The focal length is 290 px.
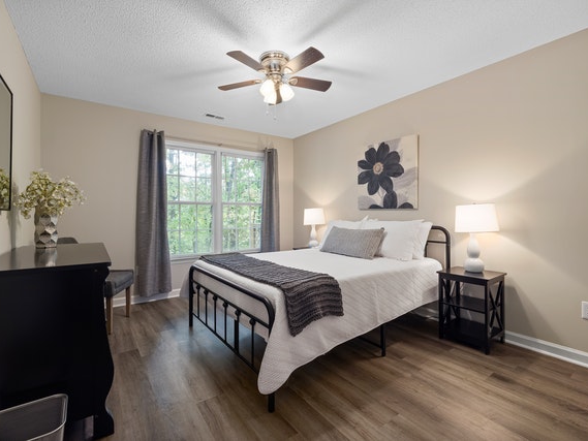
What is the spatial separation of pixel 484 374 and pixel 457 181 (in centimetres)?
178

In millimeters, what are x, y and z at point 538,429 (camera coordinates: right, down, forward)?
(1314, 1122, 1607)

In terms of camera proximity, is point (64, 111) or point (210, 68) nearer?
point (210, 68)

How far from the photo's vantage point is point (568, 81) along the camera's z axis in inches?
92.2

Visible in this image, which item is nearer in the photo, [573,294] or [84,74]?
[573,294]

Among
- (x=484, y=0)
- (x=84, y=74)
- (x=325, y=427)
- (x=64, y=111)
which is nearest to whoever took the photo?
(x=325, y=427)

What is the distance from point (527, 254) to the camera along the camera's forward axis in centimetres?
257

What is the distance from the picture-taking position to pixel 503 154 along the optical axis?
2.69 meters

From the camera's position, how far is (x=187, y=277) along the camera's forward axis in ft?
9.83

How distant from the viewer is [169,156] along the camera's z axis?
412 cm

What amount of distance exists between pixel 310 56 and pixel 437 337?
266 cm

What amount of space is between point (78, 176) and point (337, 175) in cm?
335

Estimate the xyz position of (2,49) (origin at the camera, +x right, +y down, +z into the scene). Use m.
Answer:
(-1.84, -1.08, 1.82)

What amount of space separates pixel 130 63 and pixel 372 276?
281cm

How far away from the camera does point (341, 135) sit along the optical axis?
432 cm

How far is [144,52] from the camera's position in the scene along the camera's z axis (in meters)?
2.44

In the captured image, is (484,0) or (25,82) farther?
(25,82)

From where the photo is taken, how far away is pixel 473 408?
1777mm

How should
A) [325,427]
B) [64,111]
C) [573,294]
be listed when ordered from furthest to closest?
1. [64,111]
2. [573,294]
3. [325,427]

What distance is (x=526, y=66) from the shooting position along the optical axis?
2.55 metres

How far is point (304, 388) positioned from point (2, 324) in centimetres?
165

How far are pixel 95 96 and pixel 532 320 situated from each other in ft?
16.2

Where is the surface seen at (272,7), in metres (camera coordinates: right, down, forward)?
(-0.15, -1.41, 1.95)
